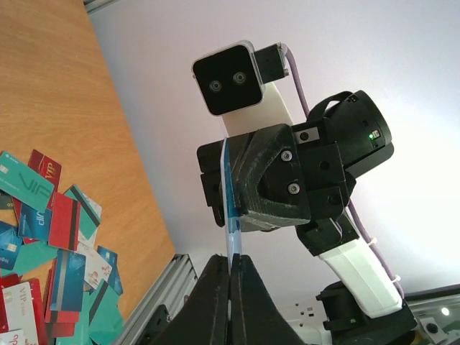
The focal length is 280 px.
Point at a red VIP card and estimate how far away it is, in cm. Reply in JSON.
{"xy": [66, 208], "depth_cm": 44.9}
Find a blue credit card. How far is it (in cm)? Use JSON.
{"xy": [11, 251], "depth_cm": 34.9}
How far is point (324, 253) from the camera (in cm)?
34.1
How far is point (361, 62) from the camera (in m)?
0.65
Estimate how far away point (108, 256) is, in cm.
51.3
